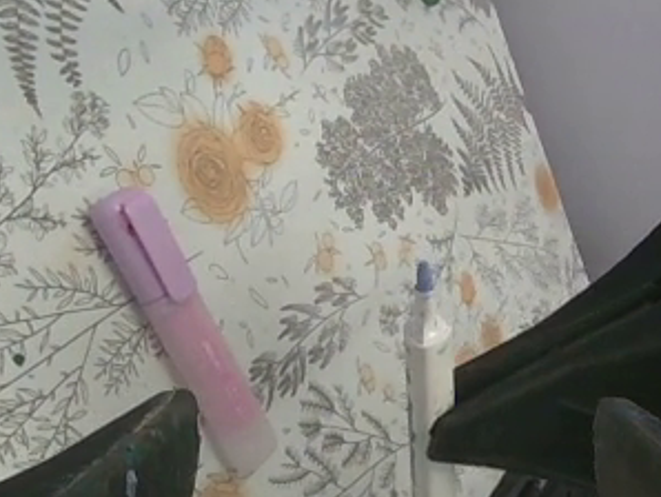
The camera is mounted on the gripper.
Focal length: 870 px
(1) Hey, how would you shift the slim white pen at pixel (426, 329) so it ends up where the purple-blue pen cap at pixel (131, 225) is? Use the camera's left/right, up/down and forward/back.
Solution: Left: 10.1 centimetres, then up: 3.5 centimetres, then forward: 9.1 centimetres.
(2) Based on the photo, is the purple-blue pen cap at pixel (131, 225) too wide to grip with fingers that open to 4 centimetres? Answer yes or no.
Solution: No.
